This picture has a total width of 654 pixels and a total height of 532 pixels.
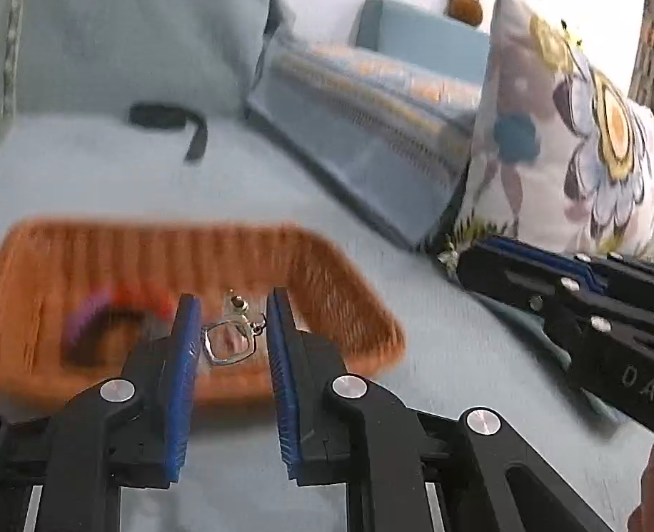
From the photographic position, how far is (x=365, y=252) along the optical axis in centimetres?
58.8

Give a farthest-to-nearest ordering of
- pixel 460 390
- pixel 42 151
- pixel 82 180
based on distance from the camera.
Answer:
pixel 42 151 → pixel 82 180 → pixel 460 390

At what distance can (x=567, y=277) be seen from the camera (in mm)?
146

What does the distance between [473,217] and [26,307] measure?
1.640 feet

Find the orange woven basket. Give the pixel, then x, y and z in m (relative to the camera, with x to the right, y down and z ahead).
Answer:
[335,289], at (0.008, 0.020, 0.384)

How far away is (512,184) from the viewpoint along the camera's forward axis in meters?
0.51

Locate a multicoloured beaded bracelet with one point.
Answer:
(107, 307)

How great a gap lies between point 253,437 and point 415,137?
20.62 inches

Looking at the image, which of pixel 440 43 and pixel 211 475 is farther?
pixel 440 43

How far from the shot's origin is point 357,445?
7.6cm

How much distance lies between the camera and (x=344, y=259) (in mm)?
390

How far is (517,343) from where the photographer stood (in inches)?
19.24

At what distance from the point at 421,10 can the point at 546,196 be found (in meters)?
1.17

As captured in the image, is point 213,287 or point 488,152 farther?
point 488,152

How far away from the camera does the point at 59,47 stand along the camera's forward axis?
81.1 centimetres

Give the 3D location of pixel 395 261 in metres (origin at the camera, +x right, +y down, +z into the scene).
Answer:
(0.092, -0.005, 0.588)

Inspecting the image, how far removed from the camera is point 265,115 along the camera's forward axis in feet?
3.36

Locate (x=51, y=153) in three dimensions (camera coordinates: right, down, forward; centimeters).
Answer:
(-47.0, -18.5, 63.0)

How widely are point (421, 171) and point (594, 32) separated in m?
2.50
